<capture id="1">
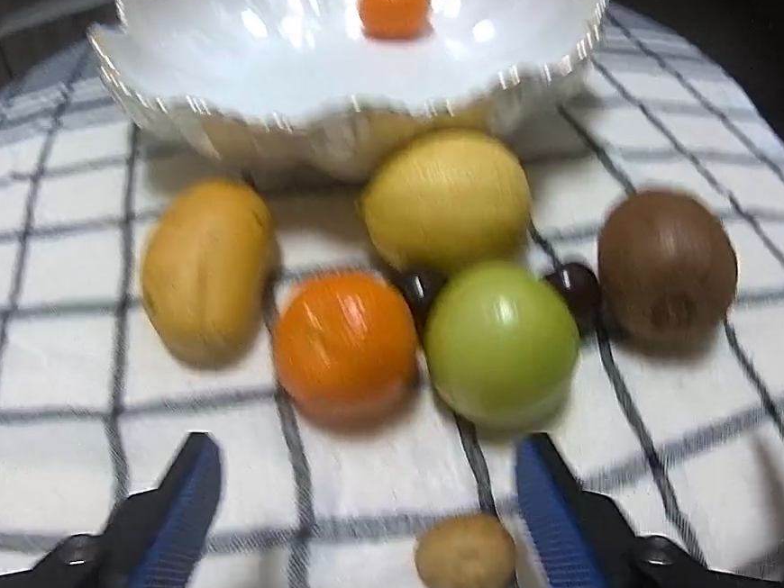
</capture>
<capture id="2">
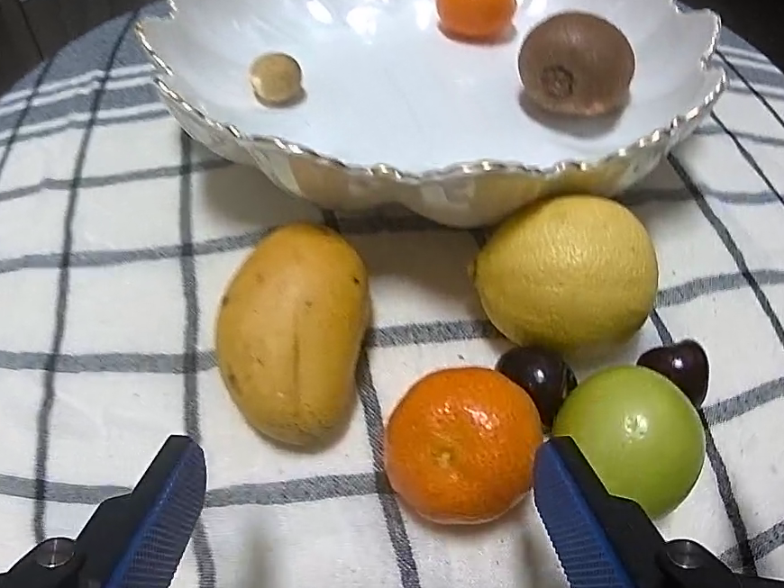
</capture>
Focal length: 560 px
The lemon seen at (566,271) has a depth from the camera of 158 millimetres.
